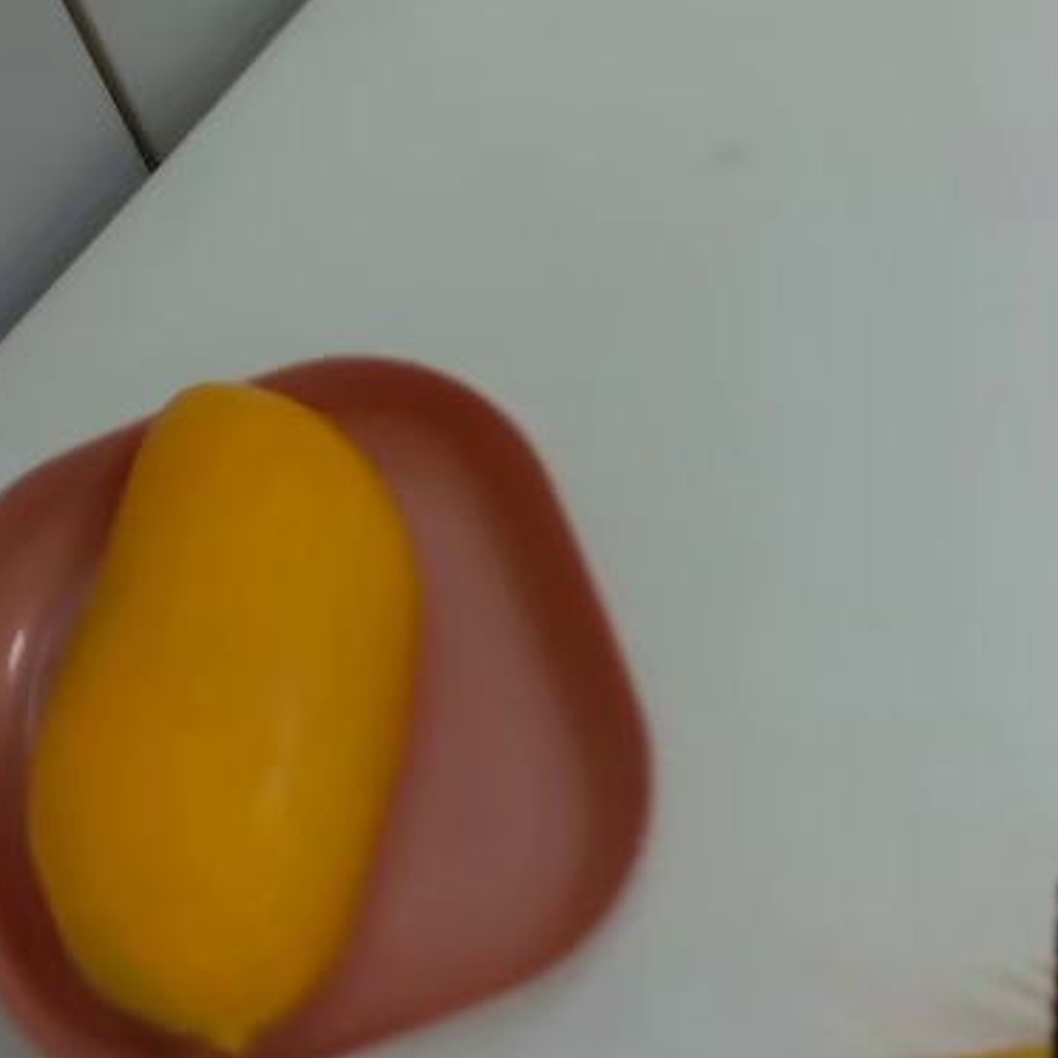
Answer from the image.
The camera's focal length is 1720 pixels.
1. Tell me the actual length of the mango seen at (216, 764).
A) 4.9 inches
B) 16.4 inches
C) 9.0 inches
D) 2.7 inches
A) 4.9 inches
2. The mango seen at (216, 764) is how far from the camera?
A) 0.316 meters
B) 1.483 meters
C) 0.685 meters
A) 0.316 meters
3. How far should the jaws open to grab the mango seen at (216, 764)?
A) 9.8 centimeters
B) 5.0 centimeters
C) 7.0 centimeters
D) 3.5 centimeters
C) 7.0 centimeters
